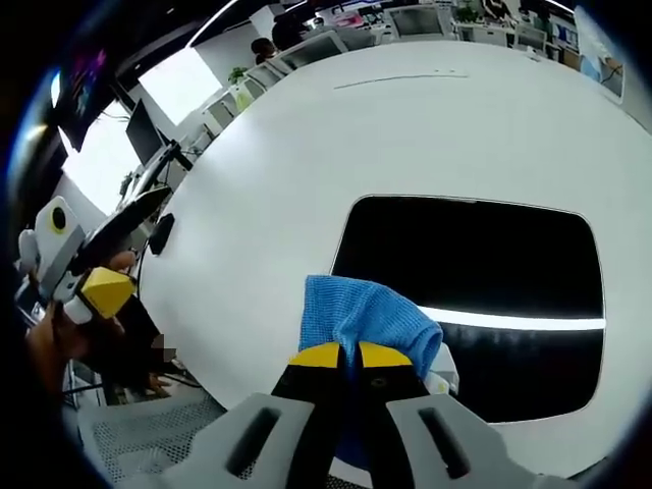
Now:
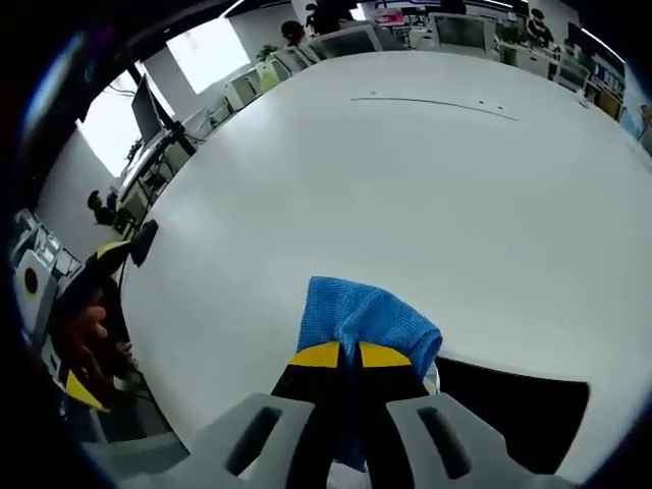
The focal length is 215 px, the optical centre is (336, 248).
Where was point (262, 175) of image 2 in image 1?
[270, 150]
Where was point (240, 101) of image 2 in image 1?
[219, 125]
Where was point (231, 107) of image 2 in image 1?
[211, 133]
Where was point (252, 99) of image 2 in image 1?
[231, 120]
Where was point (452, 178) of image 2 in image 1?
[417, 115]
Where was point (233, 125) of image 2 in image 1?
[228, 132]
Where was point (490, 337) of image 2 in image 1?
[474, 187]
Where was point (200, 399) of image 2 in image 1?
[234, 329]
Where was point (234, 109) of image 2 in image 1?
[215, 134]
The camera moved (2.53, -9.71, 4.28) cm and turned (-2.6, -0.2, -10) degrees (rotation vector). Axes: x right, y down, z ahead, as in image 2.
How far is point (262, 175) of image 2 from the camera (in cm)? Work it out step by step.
Same point in image 1: (270, 150)
Lens distortion: too large to triangulate
Estimated depth ~ 27.7 cm
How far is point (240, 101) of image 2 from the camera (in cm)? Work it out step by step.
Same point in image 1: (219, 125)
Lens distortion: too large to triangulate
Estimated depth ~ 335.6 cm
